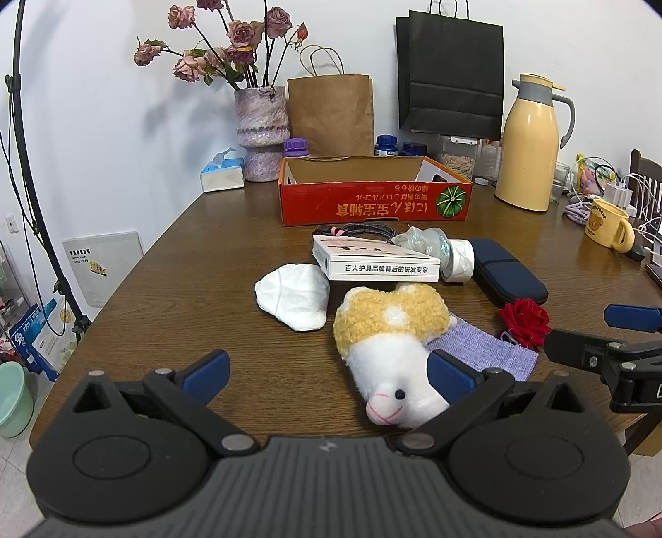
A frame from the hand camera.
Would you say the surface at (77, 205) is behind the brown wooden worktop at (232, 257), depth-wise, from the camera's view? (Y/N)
Y

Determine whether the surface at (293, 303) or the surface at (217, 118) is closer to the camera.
The surface at (293, 303)

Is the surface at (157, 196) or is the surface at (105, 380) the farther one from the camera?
The surface at (157, 196)

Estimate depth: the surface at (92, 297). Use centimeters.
Roughly 106.2 centimeters

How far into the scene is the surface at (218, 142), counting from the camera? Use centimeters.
Roughly 79.1 centimeters

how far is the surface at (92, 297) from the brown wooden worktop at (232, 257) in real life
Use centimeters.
Roughly 111.5 centimeters

